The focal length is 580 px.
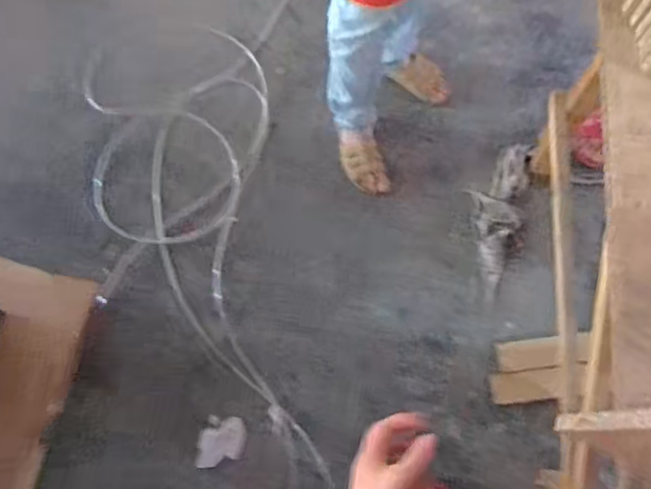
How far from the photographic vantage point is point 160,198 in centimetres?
151.8

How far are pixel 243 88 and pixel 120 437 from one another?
0.950 m

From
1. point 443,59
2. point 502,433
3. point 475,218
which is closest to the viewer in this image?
point 502,433

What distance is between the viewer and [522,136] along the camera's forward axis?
1454mm

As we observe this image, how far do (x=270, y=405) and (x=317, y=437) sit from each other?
0.420ft

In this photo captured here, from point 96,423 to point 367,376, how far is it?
635 mm

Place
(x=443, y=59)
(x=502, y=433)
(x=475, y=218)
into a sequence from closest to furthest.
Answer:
(x=502, y=433) < (x=475, y=218) < (x=443, y=59)

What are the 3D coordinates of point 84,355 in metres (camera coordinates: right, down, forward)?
(-0.564, 0.261, 1.350)

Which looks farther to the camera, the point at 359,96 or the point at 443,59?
the point at 443,59

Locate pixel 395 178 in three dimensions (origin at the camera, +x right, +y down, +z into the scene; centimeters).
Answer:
(17.7, -16.7, 146.6)

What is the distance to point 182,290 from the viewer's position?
1413 mm

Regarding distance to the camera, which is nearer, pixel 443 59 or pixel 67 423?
pixel 67 423

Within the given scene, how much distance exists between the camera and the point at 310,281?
1388 mm

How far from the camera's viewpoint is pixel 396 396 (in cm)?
134.6

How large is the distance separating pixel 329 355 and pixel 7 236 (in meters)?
1.023

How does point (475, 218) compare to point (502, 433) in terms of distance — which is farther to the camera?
point (475, 218)

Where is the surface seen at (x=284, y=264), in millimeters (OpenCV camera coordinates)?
(-101, 48, 1410)

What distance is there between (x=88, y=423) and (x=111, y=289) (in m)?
0.311

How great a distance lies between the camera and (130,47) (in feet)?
5.940

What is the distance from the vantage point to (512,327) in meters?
1.321

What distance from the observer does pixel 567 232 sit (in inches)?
45.23

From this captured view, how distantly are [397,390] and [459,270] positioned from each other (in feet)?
1.045

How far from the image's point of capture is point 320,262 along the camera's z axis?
1404 millimetres
